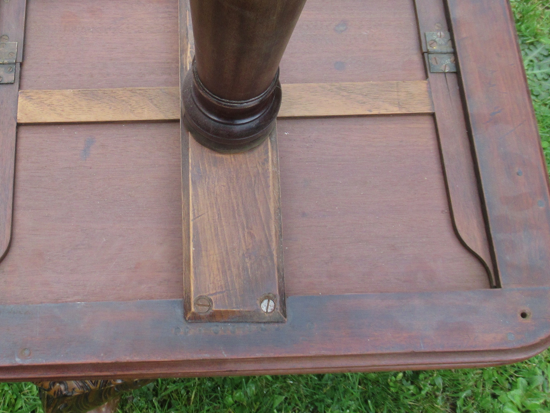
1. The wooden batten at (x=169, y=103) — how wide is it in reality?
roughly 2.5 cm
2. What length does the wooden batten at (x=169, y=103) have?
It's about 36.0 cm long.
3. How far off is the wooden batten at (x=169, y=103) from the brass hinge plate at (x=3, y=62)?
Roughly 15.3 cm.
